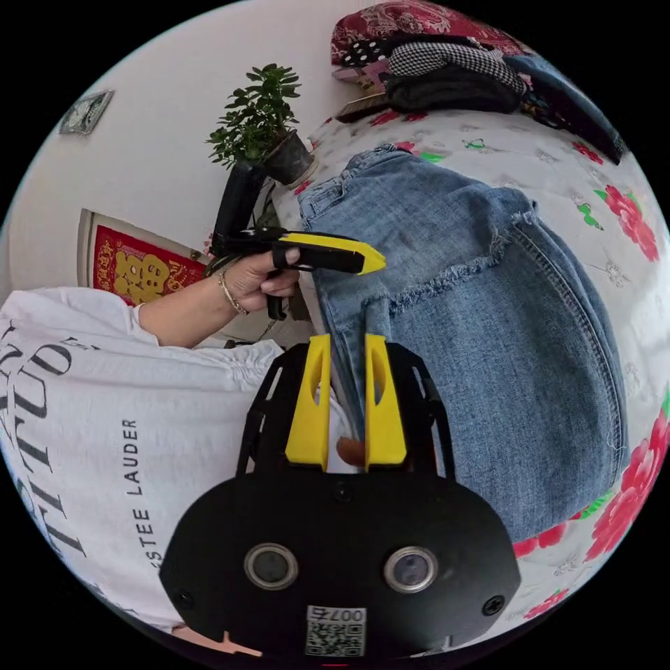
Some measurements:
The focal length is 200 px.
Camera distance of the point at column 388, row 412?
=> about 7.5 centimeters
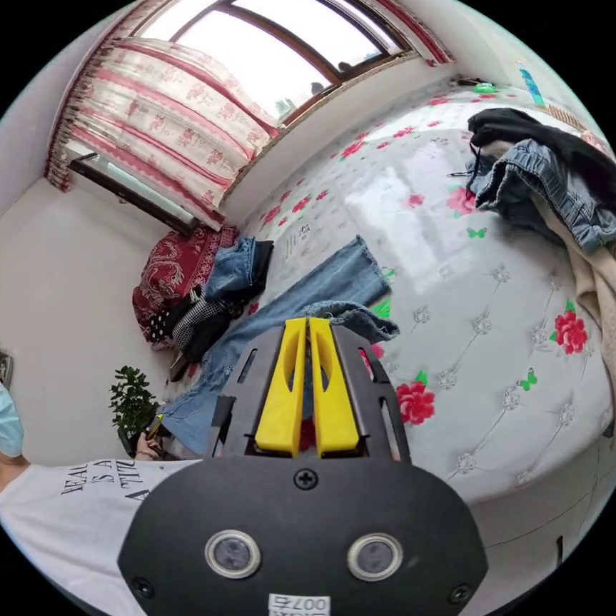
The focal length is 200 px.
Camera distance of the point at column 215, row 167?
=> about 187.2 centimeters
